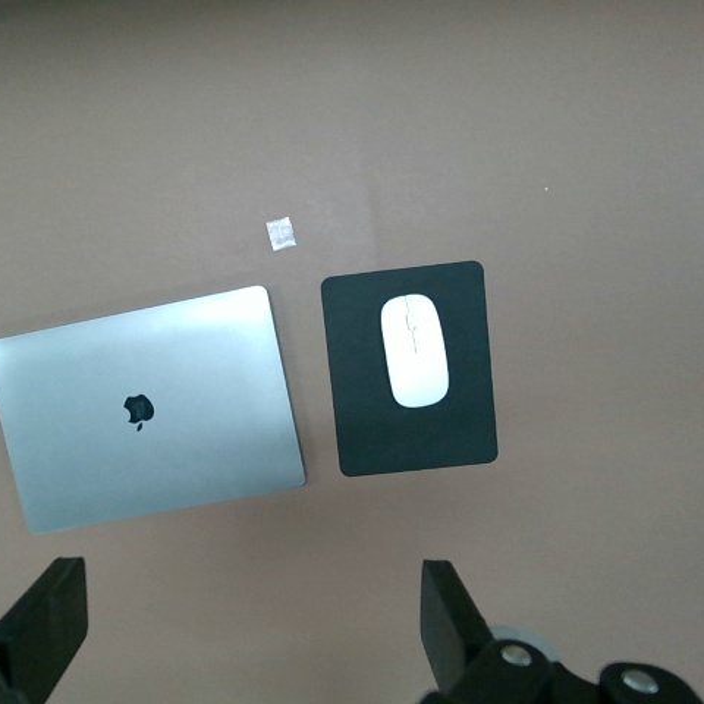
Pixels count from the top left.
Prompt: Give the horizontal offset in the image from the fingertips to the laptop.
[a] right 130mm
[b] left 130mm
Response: [b] left 130mm

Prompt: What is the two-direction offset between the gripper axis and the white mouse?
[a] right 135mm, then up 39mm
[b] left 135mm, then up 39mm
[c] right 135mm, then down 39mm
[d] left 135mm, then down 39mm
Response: [a] right 135mm, then up 39mm

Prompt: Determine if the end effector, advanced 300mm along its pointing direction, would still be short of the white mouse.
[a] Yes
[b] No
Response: [a] Yes

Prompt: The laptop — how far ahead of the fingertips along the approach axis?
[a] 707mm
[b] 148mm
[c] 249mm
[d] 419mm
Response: [d] 419mm

